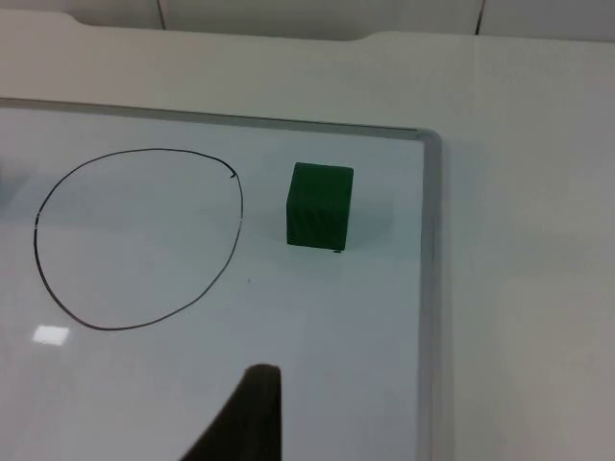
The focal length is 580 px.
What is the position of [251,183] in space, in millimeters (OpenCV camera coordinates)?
(-51, -58, 540)

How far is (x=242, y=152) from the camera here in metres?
0.57

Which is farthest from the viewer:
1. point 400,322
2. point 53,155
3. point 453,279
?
point 53,155

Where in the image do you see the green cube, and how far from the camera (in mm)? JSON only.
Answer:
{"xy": [320, 205], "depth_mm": 451}

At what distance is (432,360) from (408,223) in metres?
0.13

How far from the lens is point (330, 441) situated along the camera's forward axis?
0.38m

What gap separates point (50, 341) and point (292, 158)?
0.875 feet

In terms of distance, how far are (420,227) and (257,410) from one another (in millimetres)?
423

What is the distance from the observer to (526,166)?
557 millimetres

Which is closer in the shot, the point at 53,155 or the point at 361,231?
the point at 361,231

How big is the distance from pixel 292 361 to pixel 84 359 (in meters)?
0.15

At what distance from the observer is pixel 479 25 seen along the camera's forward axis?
0.72m

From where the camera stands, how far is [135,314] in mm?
446

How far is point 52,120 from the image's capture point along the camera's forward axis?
1.983 feet

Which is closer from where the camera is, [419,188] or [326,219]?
[326,219]

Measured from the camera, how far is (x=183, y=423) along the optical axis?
1.275 feet

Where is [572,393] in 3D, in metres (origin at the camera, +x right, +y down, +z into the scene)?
(0.182, 0.100, 0.405)

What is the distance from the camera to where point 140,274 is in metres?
0.47
